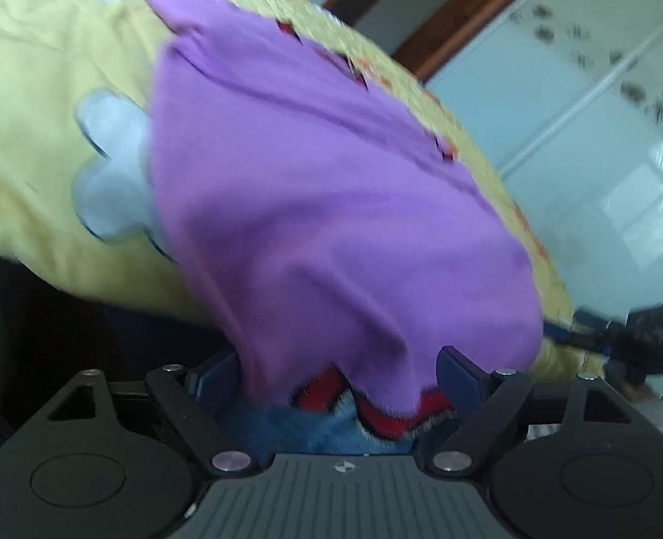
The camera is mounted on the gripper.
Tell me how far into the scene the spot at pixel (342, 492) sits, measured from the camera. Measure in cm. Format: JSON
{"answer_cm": 5.2}
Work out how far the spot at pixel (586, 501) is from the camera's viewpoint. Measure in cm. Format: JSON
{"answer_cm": 4.1}
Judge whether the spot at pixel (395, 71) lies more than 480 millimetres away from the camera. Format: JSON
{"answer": true}
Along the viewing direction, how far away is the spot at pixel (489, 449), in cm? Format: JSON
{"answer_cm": 6.2}
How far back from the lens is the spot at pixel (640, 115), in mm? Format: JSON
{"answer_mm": 791}
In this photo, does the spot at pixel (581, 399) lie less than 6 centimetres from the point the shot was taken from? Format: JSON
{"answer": false}
